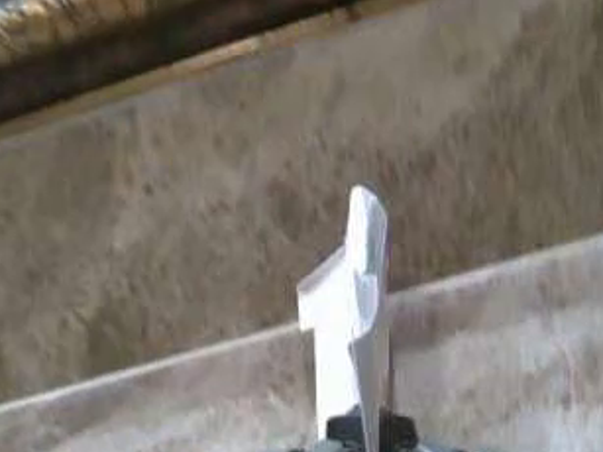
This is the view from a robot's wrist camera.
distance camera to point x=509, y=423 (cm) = 27.4
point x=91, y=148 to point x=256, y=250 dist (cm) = 10.3
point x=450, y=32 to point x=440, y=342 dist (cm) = 12.4
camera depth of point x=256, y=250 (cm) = 37.8
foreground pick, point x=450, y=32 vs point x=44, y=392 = point x=450, y=32
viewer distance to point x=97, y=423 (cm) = 37.3
